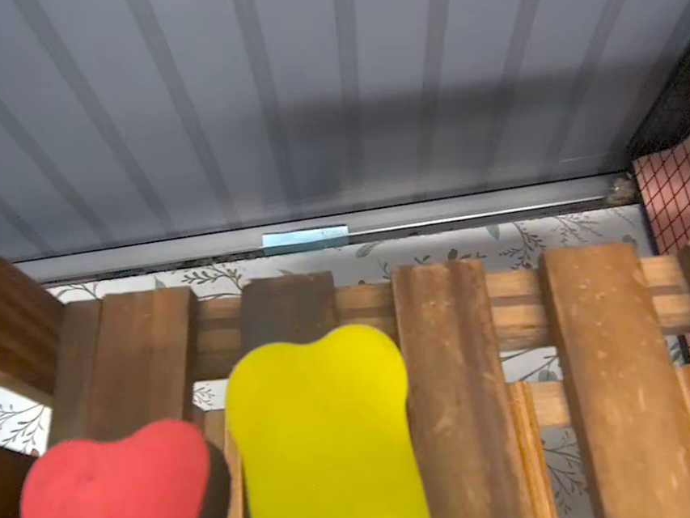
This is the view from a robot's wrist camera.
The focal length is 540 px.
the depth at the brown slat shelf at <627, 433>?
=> roughly 12.7 centimetres
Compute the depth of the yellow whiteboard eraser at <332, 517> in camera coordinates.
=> roughly 10.3 centimetres
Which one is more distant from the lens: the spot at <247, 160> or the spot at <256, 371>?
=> the spot at <247, 160>
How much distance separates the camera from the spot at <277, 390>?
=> roughly 11.6 centimetres
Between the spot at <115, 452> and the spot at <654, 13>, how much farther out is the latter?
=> roughly 23.9 centimetres
